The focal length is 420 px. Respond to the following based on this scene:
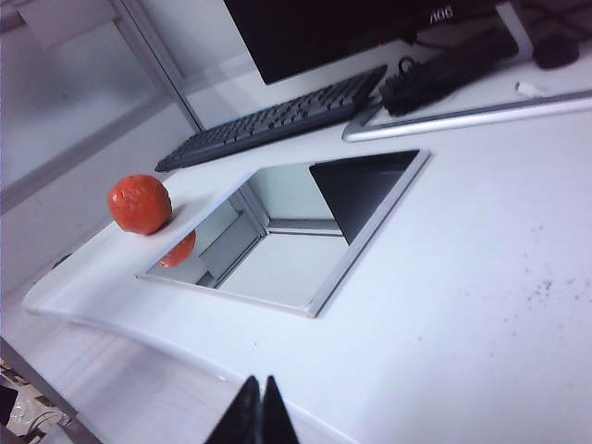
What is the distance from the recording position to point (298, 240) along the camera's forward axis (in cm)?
39.5

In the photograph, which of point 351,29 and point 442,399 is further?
point 351,29

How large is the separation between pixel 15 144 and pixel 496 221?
31.18 inches

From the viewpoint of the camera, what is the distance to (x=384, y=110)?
1.703ft

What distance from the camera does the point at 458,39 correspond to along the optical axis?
1.669ft

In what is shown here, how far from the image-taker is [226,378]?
26.5 centimetres

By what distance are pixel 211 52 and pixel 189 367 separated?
0.746 metres

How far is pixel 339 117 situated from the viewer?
0.565 metres

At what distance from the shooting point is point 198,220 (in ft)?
1.621

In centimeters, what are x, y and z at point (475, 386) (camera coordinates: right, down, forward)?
(7.6, 7.2, 18.4)

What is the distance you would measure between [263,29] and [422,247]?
15.64 inches

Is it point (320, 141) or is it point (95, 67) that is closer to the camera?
point (320, 141)

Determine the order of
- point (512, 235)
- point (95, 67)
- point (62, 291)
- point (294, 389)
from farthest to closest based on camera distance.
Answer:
point (95, 67) > point (62, 291) > point (512, 235) > point (294, 389)

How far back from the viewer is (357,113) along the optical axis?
0.557m

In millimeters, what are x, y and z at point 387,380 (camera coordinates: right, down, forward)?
(42, 78, 207)

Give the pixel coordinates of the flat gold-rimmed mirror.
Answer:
(286, 231)

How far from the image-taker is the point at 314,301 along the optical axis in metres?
0.277

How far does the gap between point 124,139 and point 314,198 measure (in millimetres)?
619
